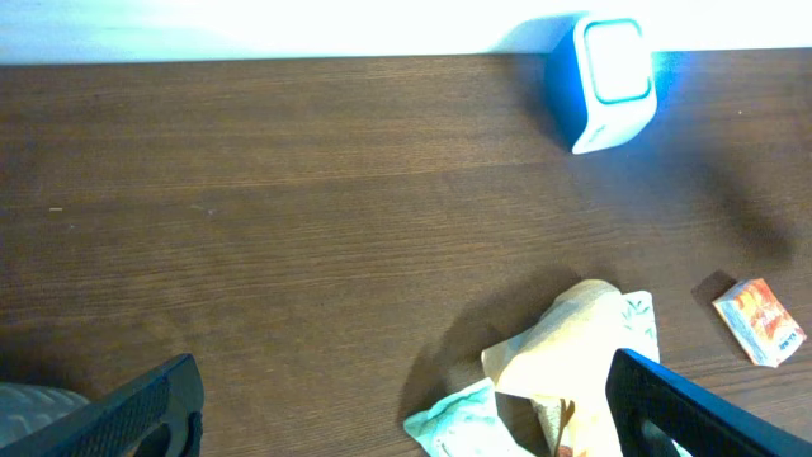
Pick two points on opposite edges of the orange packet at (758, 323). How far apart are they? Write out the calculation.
Actual size ≈ 5.7 cm
Edges: (737, 339), (782, 306)
Size in pixels = √((782 - 737)² + (339 - 306)²) = 56 px
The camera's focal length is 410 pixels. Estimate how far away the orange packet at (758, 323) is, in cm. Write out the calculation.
Depth = focal length × actual size / size in pixels = 410 × 5.7 / 56 = 41.7 cm
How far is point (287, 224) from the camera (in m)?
0.389
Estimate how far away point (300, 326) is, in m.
0.362
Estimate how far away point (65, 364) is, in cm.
32.3
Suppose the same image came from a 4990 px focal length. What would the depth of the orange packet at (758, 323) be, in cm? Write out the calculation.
Depth = focal length × actual size / size in pixels = 4990 × 5.7 / 56 = 507.9 cm
